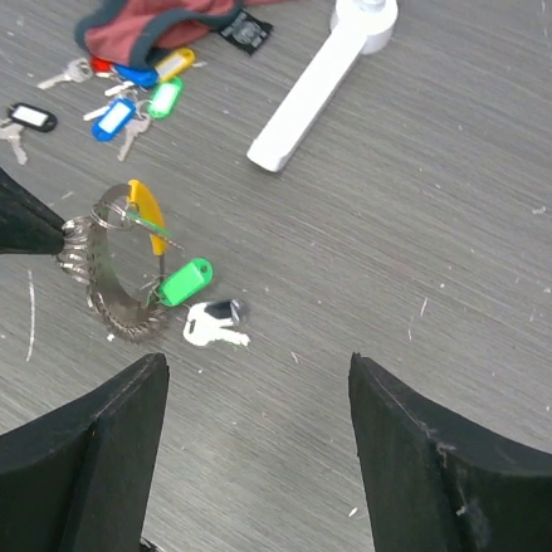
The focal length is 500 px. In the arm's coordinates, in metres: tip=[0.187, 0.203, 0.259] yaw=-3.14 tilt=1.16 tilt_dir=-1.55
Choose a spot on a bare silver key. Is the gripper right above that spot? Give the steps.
Bare silver key: pixel (78, 72)
Going straight down, the gripper lands at: (272, 420)
Offset right in the picture ≈ -0.184 m
Offset up in the picture ≈ 0.324 m
Picture right, in the arm's axes = (cos(yaw), sin(yaw)) = (cos(-3.14), sin(-3.14)) = (-1.000, -0.002)
Picture up, in the arm's axes = (-sin(yaw), cos(yaw)) = (0.002, -1.000)
Move = offset right × picture right + offset up × picture up = -0.184 × (-1.000, -0.002) + 0.324 × (0.002, -1.000) = (0.185, -0.324) m
New position = tip + move = (0.187, 0.203) + (0.185, -0.324) = (0.372, -0.121) m
Length of the move = √(0.185² + (-0.324)²) = 0.373 m
Lined up (within 0.02 m)? 0.373 ≥ 0.02, so no
